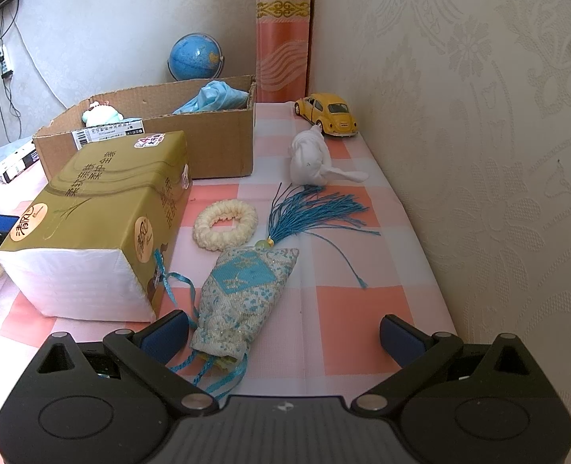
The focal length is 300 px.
Q1. Report the depth value at point 254,230.
A1. About 8.0 inches.

Q2. Which object lies further away from the lens, point 156,94 or point 244,220?
A2. Point 156,94.

Q3. Please tell me whether point 418,185 or point 438,360 is farther from the camera.
A3. Point 418,185.

Q4. From where this photo was taken, how far away is point 110,164?
A4. About 6.5 inches.

